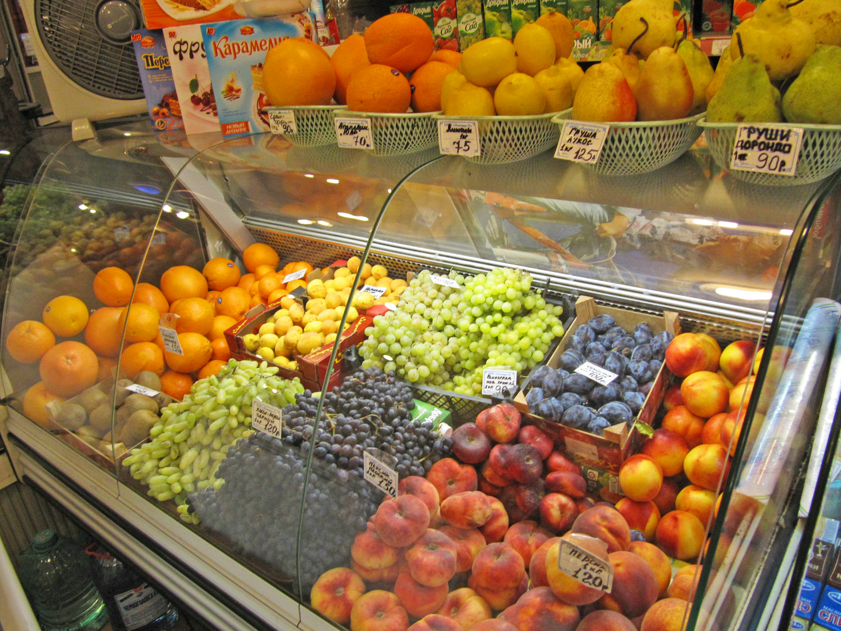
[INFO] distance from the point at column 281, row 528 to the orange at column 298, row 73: 56.9cm
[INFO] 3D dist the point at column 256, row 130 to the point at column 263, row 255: 23.6cm
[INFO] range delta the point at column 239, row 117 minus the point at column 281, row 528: 34.1cm
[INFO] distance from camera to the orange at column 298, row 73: 89.1cm
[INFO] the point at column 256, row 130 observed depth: 115.0cm
